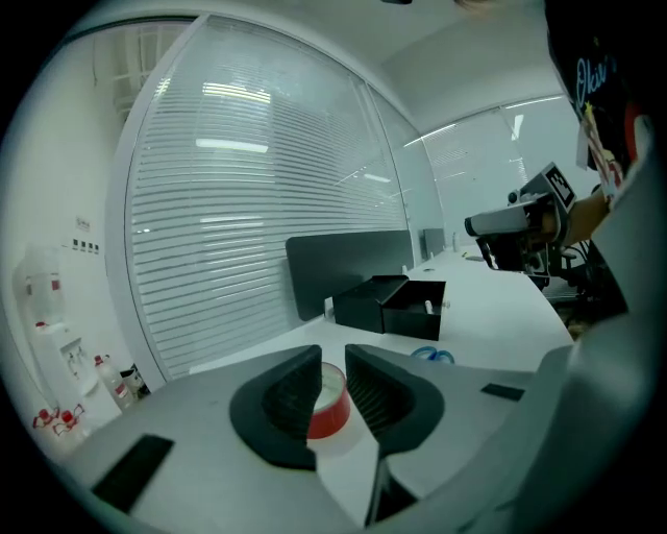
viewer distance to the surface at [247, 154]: 36 centimetres.
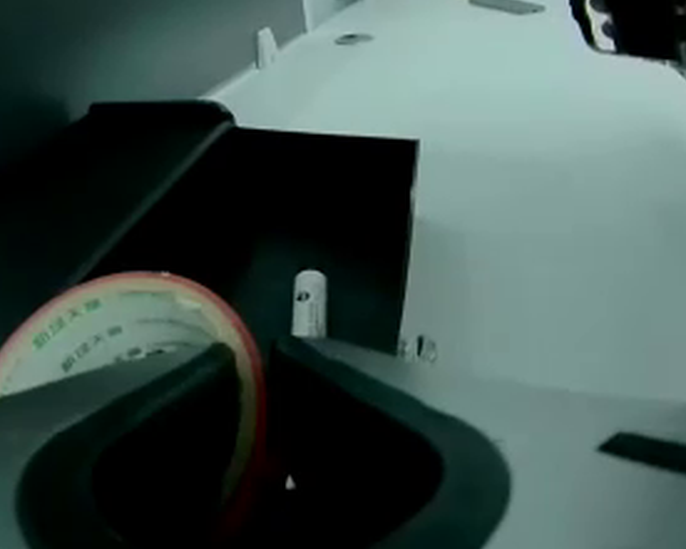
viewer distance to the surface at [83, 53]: 22 centimetres.
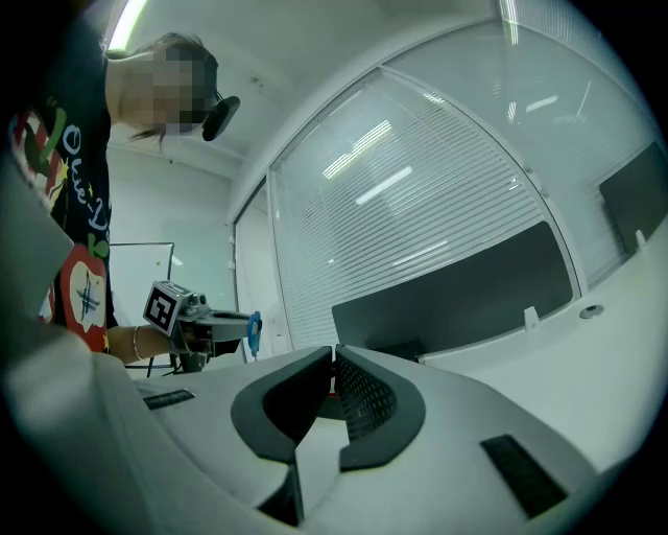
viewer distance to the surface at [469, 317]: 35 centimetres.
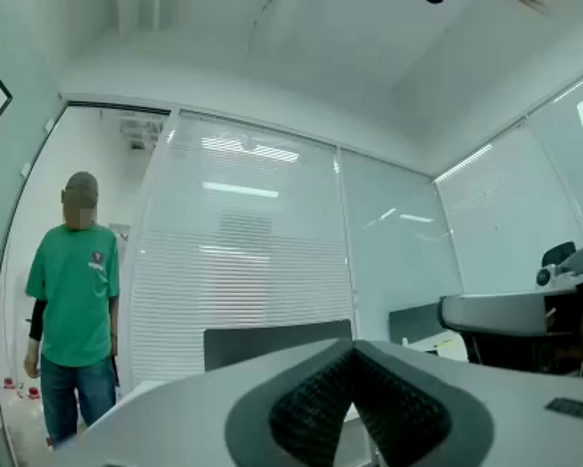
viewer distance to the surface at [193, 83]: 148 centimetres.
